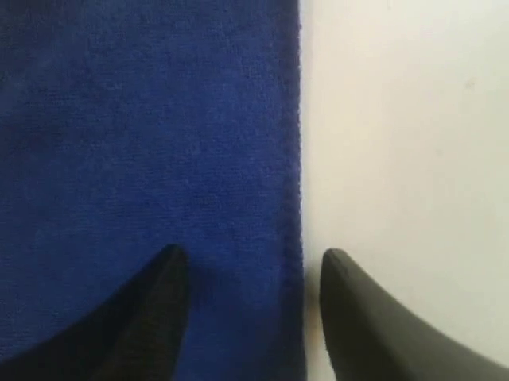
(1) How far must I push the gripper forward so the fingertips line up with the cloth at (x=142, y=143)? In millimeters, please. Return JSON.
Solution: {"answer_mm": 18}
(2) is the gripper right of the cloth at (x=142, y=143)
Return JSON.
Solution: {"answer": true}
